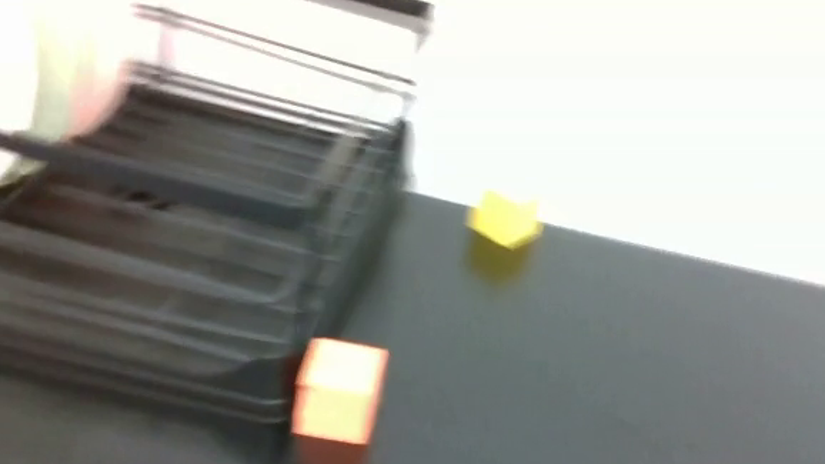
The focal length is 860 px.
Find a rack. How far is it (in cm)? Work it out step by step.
Pixel: (181, 243)
Edge pixels: (38, 174), (371, 265)
Apparent size = sqrt((371 - 38)^2 + (265 - 174)^2) = 345 px
Real size ≈ 21.9 cm
Distance from the camera = focal length * real size / apparent size = 860 * 21.9 / 345 = 54.6 cm
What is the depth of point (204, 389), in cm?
44.2
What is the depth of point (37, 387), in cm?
43.6
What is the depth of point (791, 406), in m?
0.537
